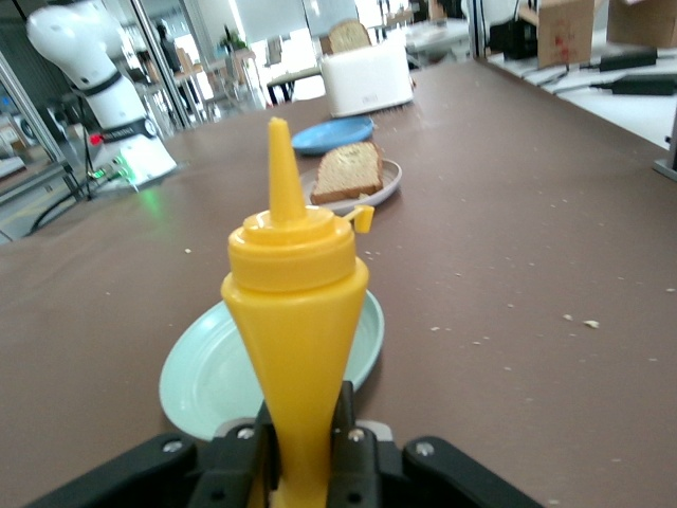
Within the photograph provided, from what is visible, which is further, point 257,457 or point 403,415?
point 403,415

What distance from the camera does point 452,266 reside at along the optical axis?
43.5 centimetres

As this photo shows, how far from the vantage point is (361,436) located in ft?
0.381

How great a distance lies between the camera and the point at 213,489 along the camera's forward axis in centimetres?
8.9

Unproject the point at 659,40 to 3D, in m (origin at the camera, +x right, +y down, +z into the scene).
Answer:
(0.807, -0.545, 1.031)

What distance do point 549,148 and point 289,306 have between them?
0.662 metres

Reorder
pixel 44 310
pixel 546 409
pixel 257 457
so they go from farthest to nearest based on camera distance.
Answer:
pixel 44 310 > pixel 546 409 > pixel 257 457

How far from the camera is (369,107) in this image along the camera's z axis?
1102 millimetres

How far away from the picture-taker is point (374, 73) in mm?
1059

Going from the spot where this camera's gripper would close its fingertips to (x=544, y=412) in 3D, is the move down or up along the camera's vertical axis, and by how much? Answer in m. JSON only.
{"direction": "down", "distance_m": 0.044}

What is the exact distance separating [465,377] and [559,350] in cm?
7.4

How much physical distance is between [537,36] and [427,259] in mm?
1015

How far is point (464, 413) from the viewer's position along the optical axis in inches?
11.18

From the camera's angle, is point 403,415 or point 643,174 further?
point 643,174

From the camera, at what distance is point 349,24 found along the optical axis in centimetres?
106.7

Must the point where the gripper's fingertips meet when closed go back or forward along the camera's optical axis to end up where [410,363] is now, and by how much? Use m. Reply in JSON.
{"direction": "forward", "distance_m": 0.170}

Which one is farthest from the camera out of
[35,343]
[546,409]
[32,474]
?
[35,343]

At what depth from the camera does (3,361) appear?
480mm

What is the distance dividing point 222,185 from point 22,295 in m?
0.404

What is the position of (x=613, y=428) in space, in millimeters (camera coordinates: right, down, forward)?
(169, 107, 251)

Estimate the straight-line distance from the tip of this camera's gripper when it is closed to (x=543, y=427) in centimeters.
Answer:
18.0

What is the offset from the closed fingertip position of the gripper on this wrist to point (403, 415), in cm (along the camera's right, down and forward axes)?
(5.6, 5.5, 13.0)

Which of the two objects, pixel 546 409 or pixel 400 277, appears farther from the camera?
pixel 400 277

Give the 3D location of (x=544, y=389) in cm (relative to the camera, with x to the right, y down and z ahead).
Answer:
(14.2, 9.4, 28.4)

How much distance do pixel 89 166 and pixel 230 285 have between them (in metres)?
1.141

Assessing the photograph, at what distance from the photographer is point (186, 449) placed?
4.32 inches
